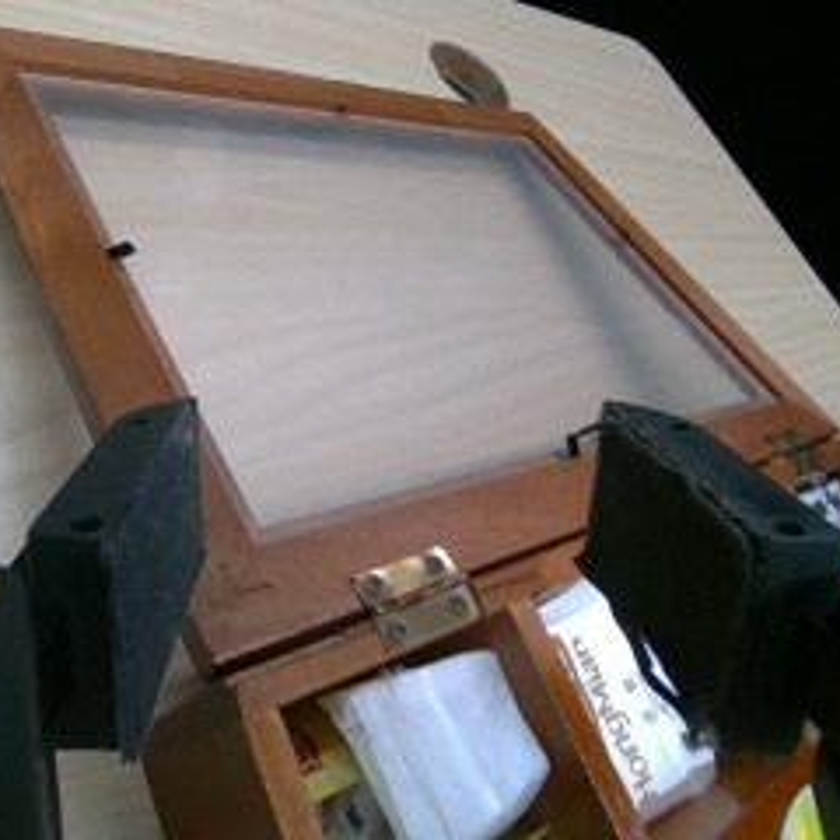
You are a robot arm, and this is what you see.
If someone dragged the hinge at x=414, y=593 to the matching compartmented wooden box at x=334, y=253, would that drag bring the object closer to the camera or farther from it?
(A) closer (B) farther
=> B
Tell me whether the matching compartmented wooden box at x=334, y=253 needs to go down or up in the image to reach the hinge at x=414, y=593.
(A) down (B) up
=> A
Considering only width, is the hinge at x=414, y=593 narrow enough to pass between fingers opened to 3 centimeters?
(A) Yes (B) No
=> A
